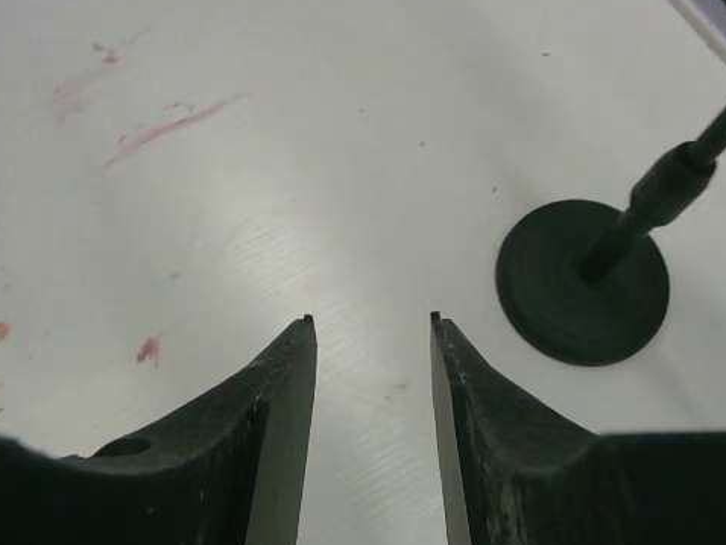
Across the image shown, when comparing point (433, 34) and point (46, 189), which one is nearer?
point (46, 189)

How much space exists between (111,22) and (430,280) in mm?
318

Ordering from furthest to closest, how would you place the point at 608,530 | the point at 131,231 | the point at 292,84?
1. the point at 292,84
2. the point at 131,231
3. the point at 608,530

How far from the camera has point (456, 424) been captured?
0.319 ft

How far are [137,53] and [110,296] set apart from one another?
19.2 centimetres

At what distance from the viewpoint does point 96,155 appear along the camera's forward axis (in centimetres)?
41.8

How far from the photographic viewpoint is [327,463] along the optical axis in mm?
343

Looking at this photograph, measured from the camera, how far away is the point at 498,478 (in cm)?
6.1

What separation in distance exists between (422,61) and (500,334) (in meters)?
0.216

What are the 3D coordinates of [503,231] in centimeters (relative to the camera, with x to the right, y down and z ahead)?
(9.4, -2.7, 39.2)

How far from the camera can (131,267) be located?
15.27 inches

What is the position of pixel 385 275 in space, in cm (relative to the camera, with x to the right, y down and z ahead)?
(1.4, 0.2, 38.3)

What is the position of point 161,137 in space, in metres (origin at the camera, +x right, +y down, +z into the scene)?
(-0.141, -0.095, 0.423)

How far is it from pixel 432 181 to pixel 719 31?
0.276 meters

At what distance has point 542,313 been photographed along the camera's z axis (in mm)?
356

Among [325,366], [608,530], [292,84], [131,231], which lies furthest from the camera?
[292,84]

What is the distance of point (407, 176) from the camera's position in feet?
1.339

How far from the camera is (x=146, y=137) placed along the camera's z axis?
42.3cm

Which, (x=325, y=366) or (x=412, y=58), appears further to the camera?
(x=412, y=58)

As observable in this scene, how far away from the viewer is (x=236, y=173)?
1.349 feet

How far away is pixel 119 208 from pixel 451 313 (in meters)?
0.230

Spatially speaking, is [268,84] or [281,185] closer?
[281,185]

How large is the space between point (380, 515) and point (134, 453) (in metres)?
0.286
